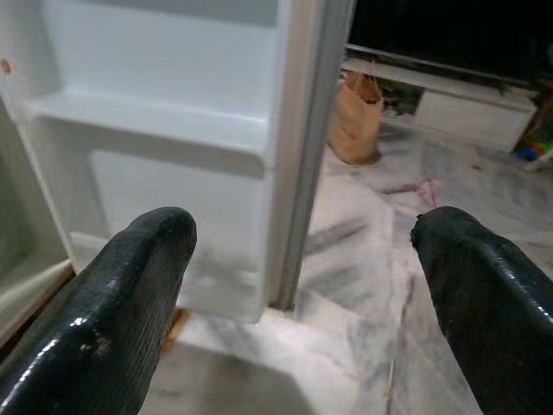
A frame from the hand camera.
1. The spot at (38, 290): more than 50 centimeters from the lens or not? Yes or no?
yes
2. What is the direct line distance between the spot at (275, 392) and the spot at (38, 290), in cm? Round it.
54 centimeters
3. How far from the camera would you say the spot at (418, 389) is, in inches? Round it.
33 inches
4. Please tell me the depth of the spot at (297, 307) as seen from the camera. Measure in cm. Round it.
96 centimeters
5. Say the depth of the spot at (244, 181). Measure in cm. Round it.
47 centimeters
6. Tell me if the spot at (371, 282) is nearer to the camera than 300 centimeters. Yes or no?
yes
